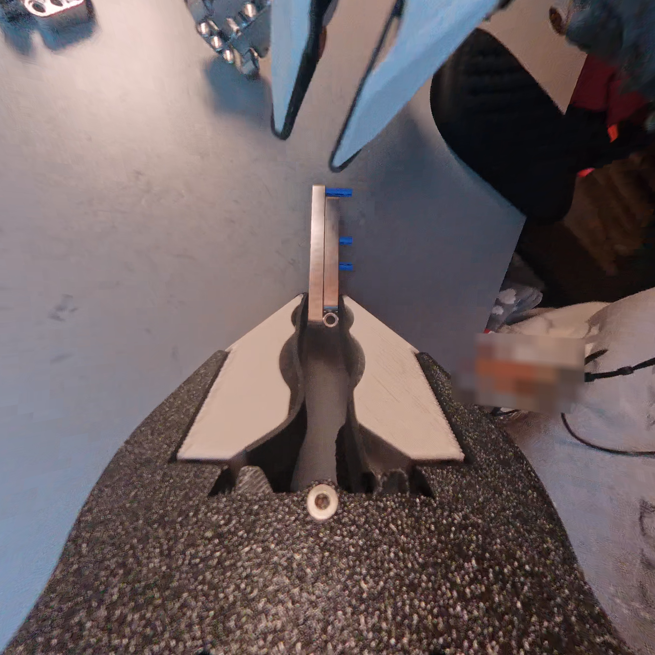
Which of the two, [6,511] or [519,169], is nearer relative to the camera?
[6,511]

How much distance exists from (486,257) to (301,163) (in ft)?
0.549

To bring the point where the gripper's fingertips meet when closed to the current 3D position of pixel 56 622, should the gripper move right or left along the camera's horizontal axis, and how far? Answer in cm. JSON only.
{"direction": "left", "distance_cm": 4.0}

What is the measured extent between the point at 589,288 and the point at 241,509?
49.6 centimetres

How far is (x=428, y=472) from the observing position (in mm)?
61

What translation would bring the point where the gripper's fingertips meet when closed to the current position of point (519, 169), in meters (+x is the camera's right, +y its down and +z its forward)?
(0.164, -0.120, 0.082)

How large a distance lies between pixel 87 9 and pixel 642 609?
0.348m

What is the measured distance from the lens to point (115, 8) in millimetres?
135

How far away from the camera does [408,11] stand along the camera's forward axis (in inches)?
3.26

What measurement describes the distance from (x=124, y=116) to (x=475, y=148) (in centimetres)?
24.1

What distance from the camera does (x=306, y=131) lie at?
173mm

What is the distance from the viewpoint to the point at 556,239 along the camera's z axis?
0.350 metres

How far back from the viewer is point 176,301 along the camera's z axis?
0.131 metres

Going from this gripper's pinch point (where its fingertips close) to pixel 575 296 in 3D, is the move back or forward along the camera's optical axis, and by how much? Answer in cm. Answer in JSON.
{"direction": "forward", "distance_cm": 20.2}

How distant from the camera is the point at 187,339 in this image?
0.428ft

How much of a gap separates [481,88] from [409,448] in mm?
291

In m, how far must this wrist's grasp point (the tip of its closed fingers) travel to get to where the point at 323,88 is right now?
0.147

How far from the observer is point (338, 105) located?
0.186 metres

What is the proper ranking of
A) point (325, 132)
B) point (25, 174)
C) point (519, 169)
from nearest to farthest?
point (25, 174) < point (325, 132) < point (519, 169)

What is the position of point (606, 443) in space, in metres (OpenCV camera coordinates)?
(0.146, 0.061, 0.144)

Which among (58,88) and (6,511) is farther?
(58,88)

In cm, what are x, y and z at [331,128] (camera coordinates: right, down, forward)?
(0.3, -13.1, 18.1)

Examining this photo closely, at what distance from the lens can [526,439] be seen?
0.556ft

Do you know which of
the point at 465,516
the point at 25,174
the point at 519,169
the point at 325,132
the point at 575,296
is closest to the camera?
the point at 465,516

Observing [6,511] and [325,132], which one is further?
[325,132]

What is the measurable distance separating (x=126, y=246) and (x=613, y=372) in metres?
0.270

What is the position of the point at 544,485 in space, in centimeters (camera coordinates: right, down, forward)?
(11.9, 8.6, 15.0)
